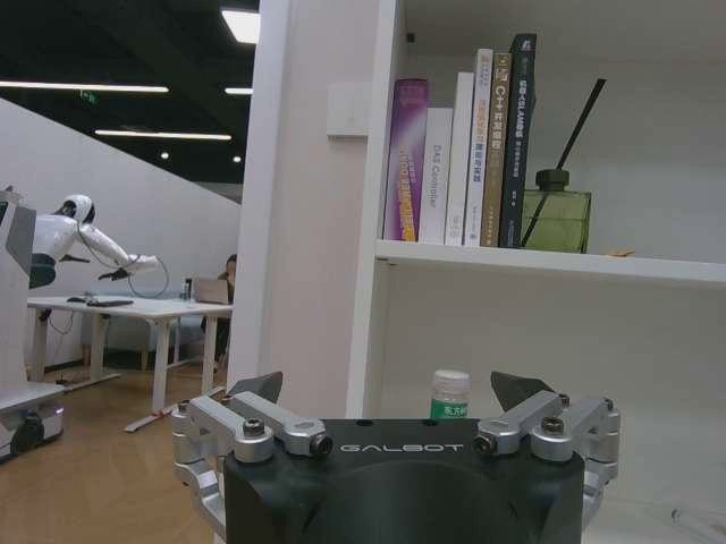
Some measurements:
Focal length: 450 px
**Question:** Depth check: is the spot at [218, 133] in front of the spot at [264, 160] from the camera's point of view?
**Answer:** No.

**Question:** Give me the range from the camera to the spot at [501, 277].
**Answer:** 69.3 cm.

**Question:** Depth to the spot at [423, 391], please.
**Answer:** 70.9 cm.

